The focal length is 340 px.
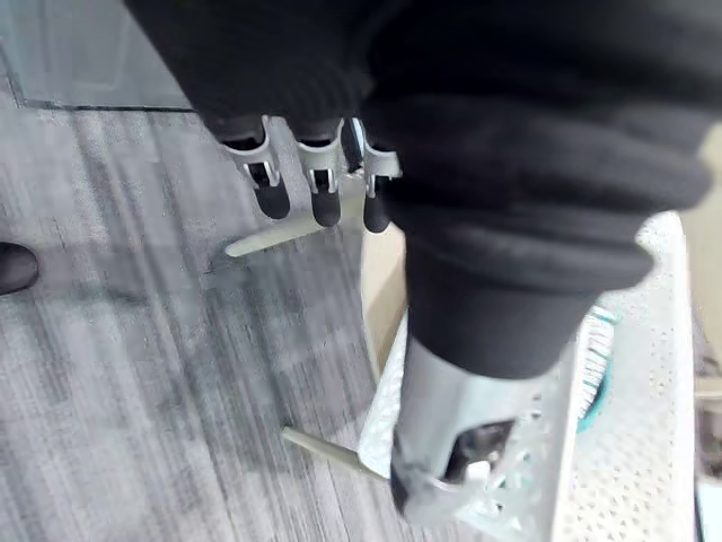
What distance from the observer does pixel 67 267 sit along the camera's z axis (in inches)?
19.22

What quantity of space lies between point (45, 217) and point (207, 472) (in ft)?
1.512

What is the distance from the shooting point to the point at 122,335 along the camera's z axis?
520 millimetres

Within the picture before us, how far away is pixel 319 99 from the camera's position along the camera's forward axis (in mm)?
69

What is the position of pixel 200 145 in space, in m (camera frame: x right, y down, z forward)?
(-0.299, -0.244, 0.602)

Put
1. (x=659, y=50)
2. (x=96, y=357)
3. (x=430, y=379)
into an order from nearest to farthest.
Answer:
(x=659, y=50), (x=430, y=379), (x=96, y=357)

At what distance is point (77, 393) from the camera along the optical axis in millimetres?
485

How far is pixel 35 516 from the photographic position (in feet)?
1.461

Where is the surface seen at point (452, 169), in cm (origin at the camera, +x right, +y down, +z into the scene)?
(1.3, -1.7, 5.2)

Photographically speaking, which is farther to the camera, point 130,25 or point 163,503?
point 163,503

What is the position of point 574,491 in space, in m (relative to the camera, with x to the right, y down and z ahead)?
(0.196, 0.198, 0.321)

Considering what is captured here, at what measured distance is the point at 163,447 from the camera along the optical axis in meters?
0.538

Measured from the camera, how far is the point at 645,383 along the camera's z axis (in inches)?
13.52

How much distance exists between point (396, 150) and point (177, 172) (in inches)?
25.13

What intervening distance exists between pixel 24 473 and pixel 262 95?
2.113 ft

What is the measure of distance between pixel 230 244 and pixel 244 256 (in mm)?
33

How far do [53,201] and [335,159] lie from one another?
0.553 metres

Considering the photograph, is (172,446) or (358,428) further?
(358,428)

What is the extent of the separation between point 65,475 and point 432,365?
64.4 cm

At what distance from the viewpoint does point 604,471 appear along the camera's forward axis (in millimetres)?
319

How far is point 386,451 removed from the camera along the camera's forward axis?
0.780 feet

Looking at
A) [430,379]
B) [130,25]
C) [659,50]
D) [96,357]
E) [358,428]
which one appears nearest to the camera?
[659,50]

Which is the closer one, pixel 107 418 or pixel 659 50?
pixel 659 50
